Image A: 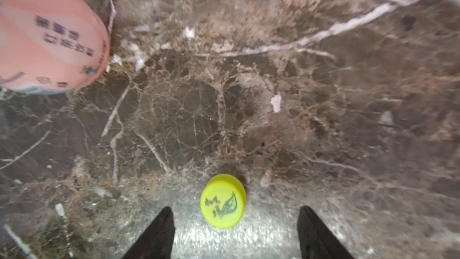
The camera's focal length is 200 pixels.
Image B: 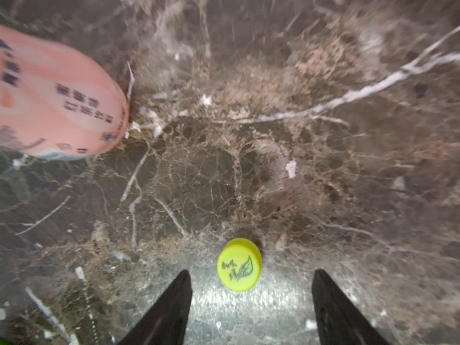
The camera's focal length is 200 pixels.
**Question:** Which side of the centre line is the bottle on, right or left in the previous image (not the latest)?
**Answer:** Left

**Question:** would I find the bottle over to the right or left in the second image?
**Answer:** Left

